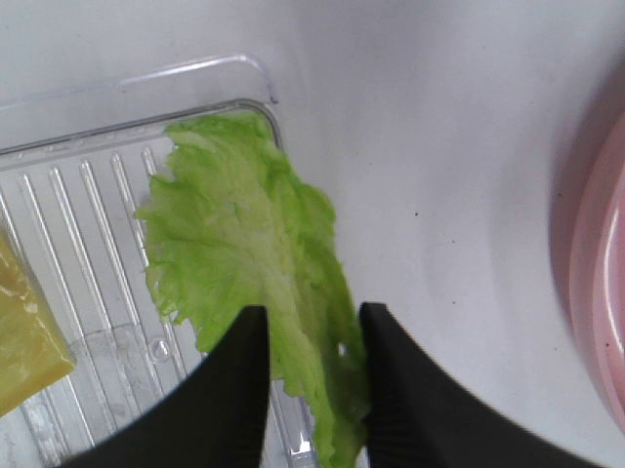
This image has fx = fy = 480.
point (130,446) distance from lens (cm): 6.4
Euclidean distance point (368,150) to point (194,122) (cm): 6.3
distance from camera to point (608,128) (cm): 17.7
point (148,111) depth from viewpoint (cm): 16.9
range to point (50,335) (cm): 17.9
